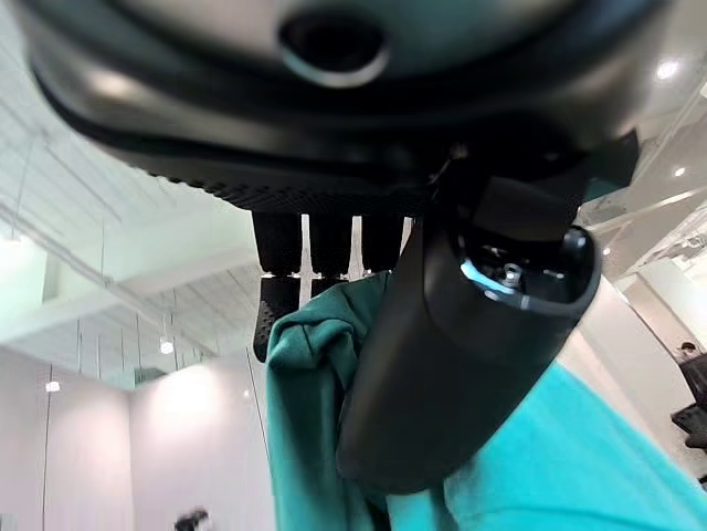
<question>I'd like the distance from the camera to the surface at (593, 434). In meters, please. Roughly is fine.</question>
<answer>around 0.09 m</answer>
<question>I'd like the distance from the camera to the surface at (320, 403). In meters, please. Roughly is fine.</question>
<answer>around 0.09 m</answer>
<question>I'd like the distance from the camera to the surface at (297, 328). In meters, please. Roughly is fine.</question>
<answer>around 0.09 m</answer>
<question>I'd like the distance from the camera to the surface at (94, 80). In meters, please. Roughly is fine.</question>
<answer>around 0.05 m</answer>
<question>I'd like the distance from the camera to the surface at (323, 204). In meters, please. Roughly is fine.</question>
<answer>around 0.09 m</answer>
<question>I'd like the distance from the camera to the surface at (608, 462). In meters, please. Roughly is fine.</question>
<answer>around 0.09 m</answer>
